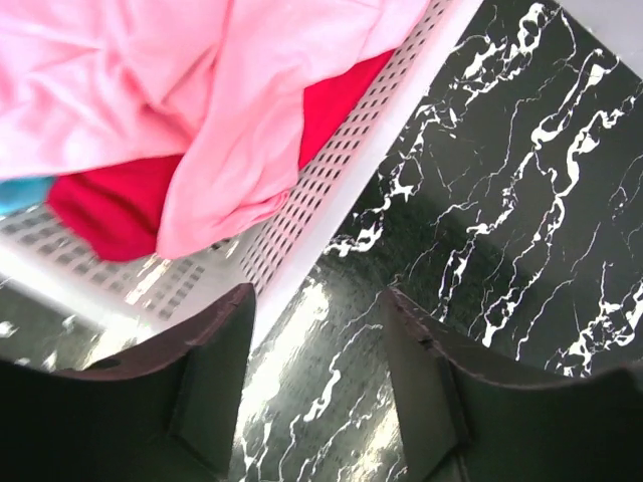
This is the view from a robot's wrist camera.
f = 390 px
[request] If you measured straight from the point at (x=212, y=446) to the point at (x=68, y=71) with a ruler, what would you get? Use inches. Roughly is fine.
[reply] About 7 inches
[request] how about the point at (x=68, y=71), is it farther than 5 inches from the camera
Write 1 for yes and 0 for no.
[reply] 1
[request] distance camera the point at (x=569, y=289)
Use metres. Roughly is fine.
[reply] About 0.37 metres
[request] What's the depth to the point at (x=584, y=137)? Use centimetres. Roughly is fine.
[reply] About 36 centimetres
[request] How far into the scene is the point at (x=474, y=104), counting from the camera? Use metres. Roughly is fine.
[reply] About 0.34 metres
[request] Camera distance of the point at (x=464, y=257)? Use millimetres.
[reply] About 350 millimetres
